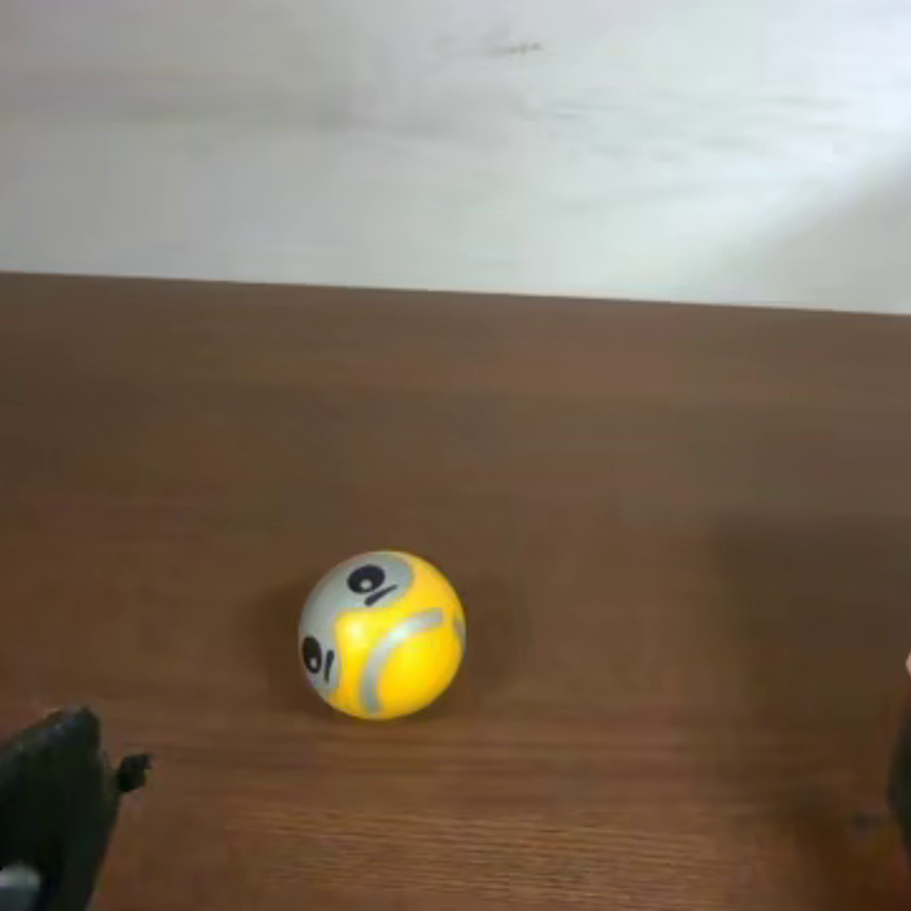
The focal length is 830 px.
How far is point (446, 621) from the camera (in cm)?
28.8
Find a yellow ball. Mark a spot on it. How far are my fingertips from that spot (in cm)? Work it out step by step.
Where the fingertips would meet: at (504, 748), depth ≈ 9.5 cm
Yellow ball: at (383, 618), depth ≈ 27.4 cm
Ahead = object depth − fingertip depth = 27.4 − 9.5 = 17.9 cm
Right of the fingertips ≈ -4.2 cm
Down from the fingertips ≈ 2.0 cm
Distance = √(ahead² + right² + down²) = √(17.9² + (-4.2)² + 2.0²) = 18.5 cm
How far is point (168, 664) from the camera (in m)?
0.317
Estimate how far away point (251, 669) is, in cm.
31.6
